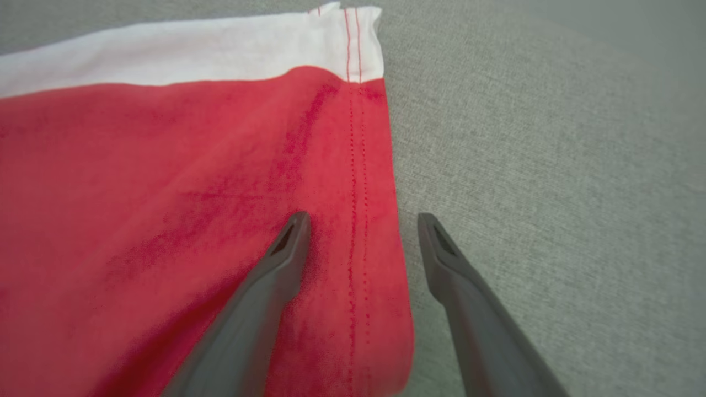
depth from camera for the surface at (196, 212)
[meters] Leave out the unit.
0.105
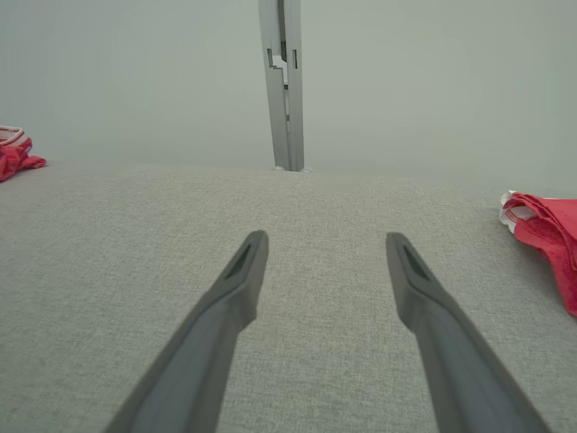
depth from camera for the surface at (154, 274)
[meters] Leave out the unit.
0.260
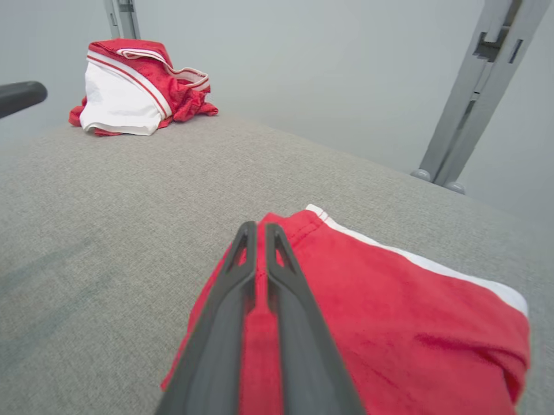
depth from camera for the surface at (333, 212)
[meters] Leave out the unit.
0.282
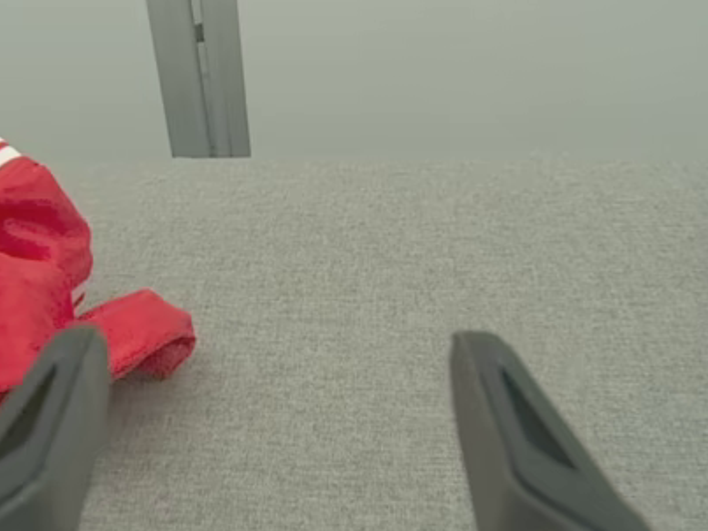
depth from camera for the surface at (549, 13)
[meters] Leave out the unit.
0.733
